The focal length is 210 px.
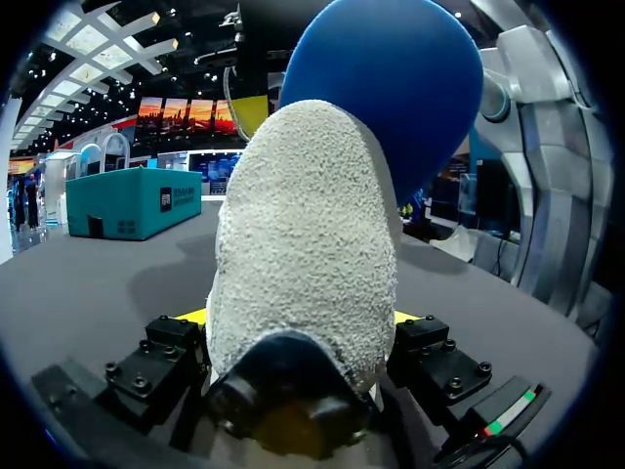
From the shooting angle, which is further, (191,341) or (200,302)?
(200,302)

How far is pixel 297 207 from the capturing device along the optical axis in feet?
0.188

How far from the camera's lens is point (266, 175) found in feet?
0.197

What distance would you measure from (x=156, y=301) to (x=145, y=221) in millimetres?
249

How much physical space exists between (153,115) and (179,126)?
0.989m

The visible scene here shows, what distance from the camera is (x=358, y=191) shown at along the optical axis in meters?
0.060

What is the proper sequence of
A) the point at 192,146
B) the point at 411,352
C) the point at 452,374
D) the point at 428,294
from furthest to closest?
the point at 192,146, the point at 428,294, the point at 411,352, the point at 452,374

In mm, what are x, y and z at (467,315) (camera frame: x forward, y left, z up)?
(148, -165, -83)

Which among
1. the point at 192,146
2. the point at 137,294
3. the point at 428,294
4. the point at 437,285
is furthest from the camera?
the point at 192,146

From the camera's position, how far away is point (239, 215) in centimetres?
6.1

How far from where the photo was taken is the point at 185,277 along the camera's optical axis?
0.205 m

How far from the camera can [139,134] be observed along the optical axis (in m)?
3.897

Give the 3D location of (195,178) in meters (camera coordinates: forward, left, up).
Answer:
(0.566, 0.339, 0.170)

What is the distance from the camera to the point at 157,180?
0.344 meters

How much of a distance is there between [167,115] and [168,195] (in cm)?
588.0

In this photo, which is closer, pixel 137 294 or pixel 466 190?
pixel 137 294

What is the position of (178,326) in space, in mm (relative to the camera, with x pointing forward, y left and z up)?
(68, 52, -39)

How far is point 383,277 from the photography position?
57mm

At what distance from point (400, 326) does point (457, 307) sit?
0.158 meters

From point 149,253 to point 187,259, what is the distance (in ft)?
0.257

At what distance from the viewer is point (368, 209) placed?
6.1cm

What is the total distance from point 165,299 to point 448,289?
315mm

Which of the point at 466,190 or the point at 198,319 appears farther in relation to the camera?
the point at 466,190
